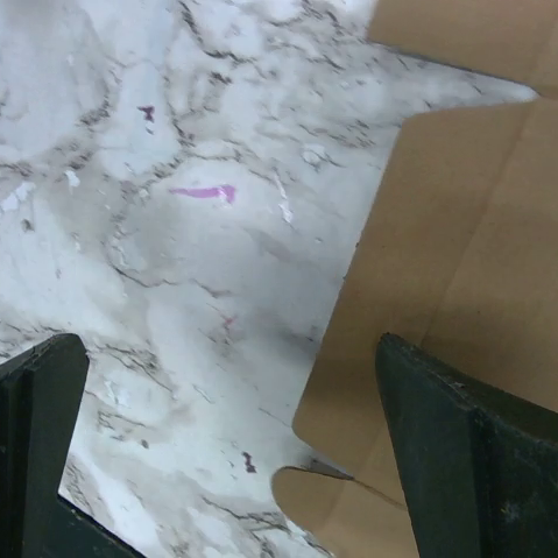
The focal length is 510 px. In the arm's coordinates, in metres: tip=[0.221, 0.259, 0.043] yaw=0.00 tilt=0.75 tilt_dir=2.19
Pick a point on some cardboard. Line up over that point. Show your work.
Cardboard: at (543, 263)
Going straight down, the gripper lands at: (272, 314)
Offset right in the picture ≈ 0.078 m
Offset up in the picture ≈ 0.026 m
Picture right, in the arm's axes = (cos(yaw), sin(yaw)) = (cos(0.00), sin(0.00)) = (1.000, 0.000)
Picture up, in the arm's axes = (-sin(yaw), cos(yaw)) = (0.000, 1.000)
Move = offset right * picture right + offset up * picture up = 0.078 * (1.000, 0.000) + 0.026 * (0.000, 1.000) = (0.078, 0.026) m
Goal = tip + move = (0.221, 0.259) + (0.078, 0.026) = (0.299, 0.285) m
Distance to move = sqrt(0.078^2 + 0.026^2) = 0.082 m
Lined up already (within 0.02 m)? 0.082 >= 0.02, so no
